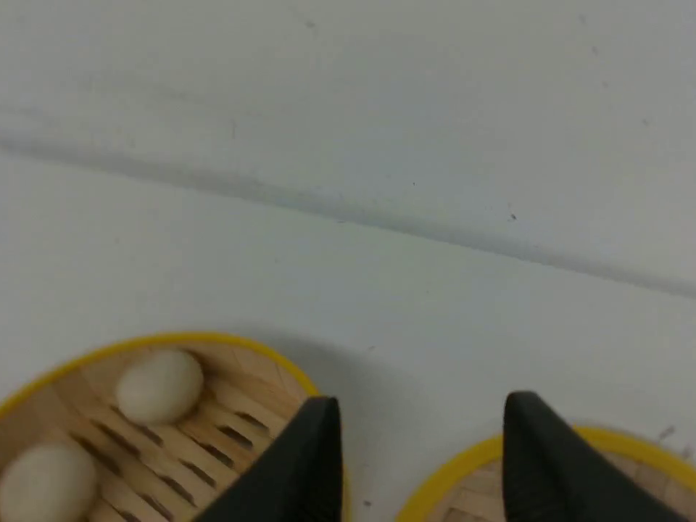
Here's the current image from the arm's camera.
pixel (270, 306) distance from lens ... 54.1 cm
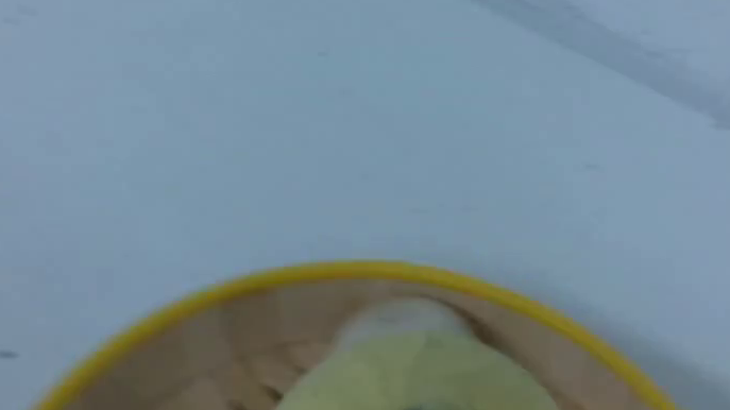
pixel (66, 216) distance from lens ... 44.2 cm
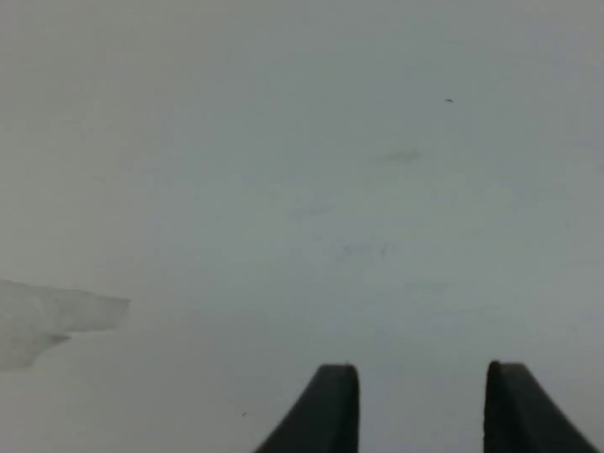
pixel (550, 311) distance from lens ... 27.5 cm
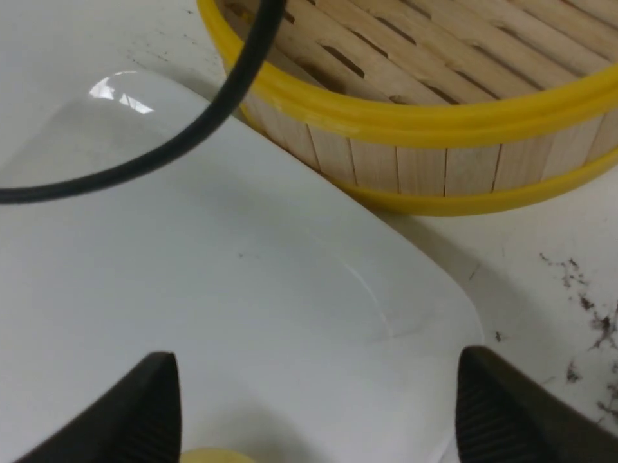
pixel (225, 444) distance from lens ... 23.0 cm
